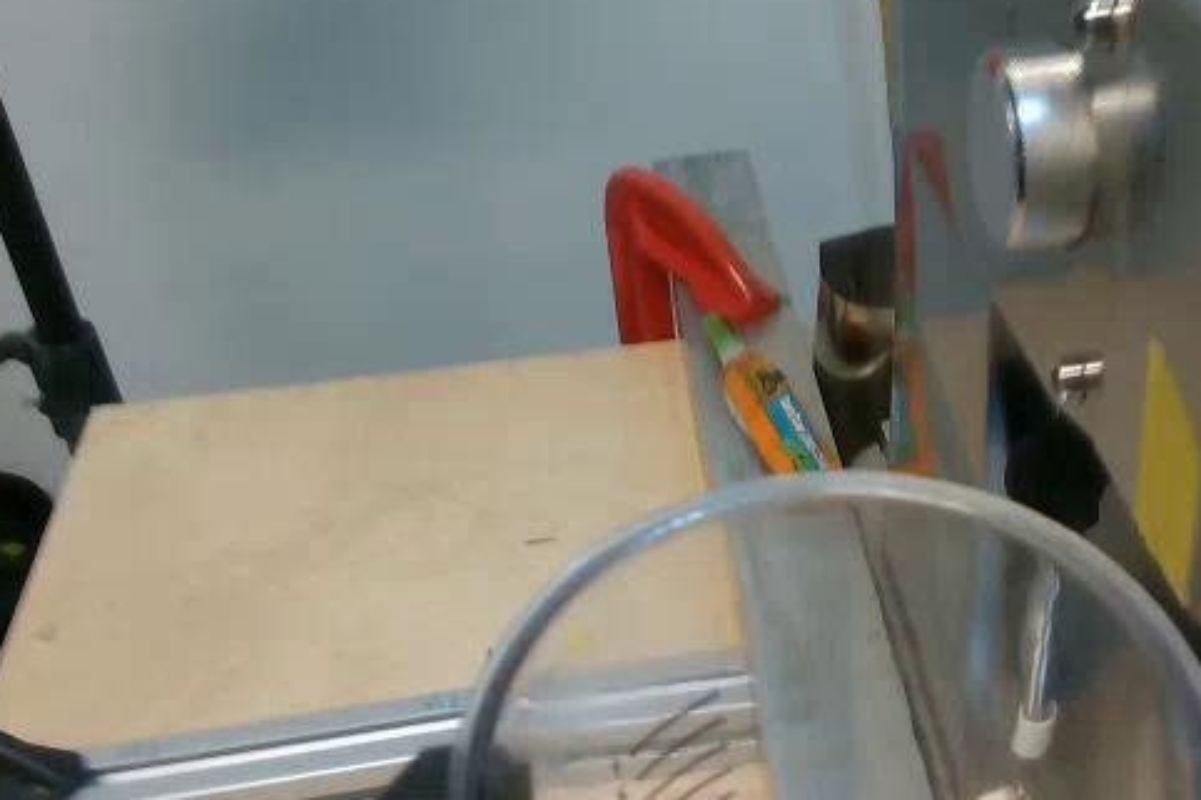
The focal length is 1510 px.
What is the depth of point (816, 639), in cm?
13.7
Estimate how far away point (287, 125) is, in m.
1.132
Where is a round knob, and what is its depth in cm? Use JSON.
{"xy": [1035, 145], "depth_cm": 27.2}
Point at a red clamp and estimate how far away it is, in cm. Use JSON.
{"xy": [664, 238], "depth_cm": 67.1}
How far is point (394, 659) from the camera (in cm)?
57.2
